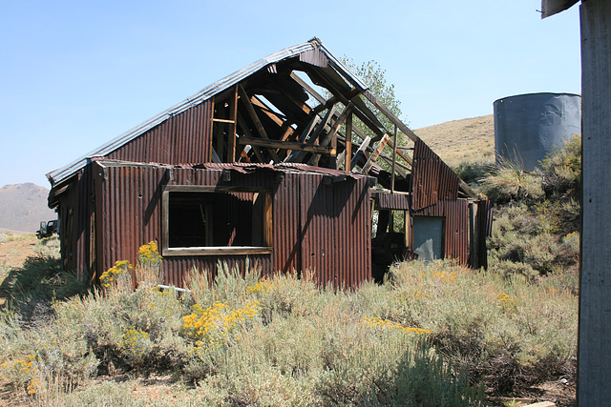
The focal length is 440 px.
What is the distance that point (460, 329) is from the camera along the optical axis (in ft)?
19.0

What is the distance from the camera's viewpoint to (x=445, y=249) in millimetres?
13219

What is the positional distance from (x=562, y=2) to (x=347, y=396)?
370 cm

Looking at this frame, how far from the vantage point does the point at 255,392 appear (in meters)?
4.16

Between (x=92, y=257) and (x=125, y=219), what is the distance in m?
1.13

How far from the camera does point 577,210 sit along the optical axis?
50.4ft

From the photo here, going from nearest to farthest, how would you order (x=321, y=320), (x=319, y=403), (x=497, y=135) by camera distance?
(x=319, y=403) < (x=321, y=320) < (x=497, y=135)

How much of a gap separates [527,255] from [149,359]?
466 inches

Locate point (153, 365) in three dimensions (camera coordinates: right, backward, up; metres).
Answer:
(-2.00, -5.81, -2.13)

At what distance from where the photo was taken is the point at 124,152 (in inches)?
351

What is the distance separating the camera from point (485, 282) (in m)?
9.88

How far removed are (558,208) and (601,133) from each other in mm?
14976

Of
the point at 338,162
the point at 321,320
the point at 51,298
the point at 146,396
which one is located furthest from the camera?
the point at 338,162

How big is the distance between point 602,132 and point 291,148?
347 inches

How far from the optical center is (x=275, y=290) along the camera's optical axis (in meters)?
7.29

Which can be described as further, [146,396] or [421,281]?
[421,281]

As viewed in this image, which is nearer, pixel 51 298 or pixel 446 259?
pixel 51 298

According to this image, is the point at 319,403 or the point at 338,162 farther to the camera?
the point at 338,162

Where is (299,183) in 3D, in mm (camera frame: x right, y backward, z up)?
(-135, -9625, 436)

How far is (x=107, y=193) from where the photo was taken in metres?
7.87

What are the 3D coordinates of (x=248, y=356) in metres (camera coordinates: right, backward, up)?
(-0.62, -4.82, -1.67)

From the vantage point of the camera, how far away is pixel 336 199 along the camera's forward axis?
33.2ft

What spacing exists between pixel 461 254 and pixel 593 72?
1120cm
